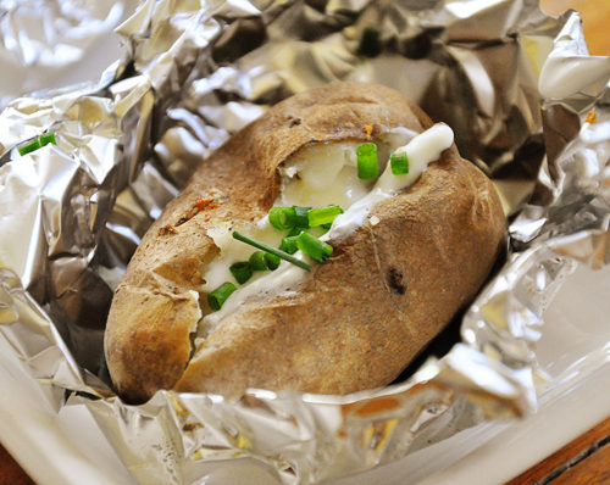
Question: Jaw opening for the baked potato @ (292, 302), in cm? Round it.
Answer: 7 cm.

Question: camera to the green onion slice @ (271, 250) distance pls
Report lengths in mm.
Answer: 300 mm.

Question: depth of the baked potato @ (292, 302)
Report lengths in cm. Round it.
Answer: 30 cm.

